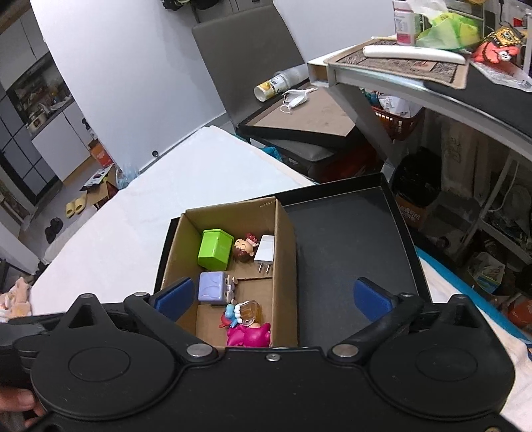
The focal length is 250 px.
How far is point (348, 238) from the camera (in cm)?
38.7
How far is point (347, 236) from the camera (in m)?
0.388
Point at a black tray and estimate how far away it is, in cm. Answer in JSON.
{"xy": [351, 233], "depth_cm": 39.0}
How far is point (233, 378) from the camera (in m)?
0.047
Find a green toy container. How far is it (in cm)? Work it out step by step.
Location: (216, 243)
Endpoints: (200, 247), (230, 253)
Size in the image = sqrt((230 - 200)^2 + (253 - 247)^2) = 31 px
Actual size: about 4.9 cm
Distance from the camera = focal length * actual size / size in the image = 250 * 4.9 / 31 = 39.5 cm
